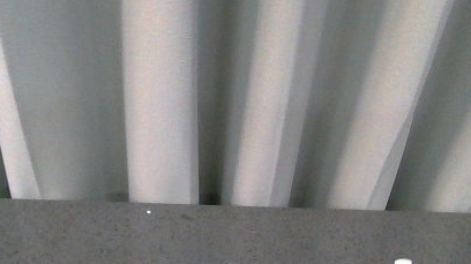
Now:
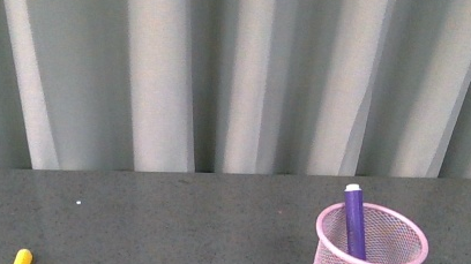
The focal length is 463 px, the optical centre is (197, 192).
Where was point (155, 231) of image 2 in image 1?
out of view
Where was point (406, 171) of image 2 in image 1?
[445, 204]
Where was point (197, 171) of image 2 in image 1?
[202, 202]
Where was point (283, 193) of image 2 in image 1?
[302, 233]
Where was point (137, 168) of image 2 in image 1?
[132, 199]
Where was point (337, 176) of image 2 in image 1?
[365, 211]
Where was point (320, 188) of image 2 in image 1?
[345, 227]
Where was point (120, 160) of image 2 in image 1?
[113, 185]
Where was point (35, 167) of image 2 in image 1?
[13, 196]
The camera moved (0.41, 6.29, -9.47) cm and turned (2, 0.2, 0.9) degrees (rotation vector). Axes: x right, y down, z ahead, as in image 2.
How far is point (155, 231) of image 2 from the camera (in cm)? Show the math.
Same point in image 1: out of view, so can't triangulate
Depth ≈ 53.9 cm
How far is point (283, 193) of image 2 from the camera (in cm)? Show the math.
Same point in image 1: (302, 233)
Lens distortion: small
With the camera's turn undone = (302, 233) rotated by (-2, -0.2, -0.9) degrees = (301, 248)
Disparity in y = 248 − 193 = 55 px
Pixels from centre = 248 − 192 = 56 px
Depth = (focal length × move down − pixels from centre × move ahead) / disparity = (463 × 6.29 − 56 × (-9.47)) / 55 = (2912.27 − (-530.32)) / 55 = 3442.59 / 55 = 62.6 cm
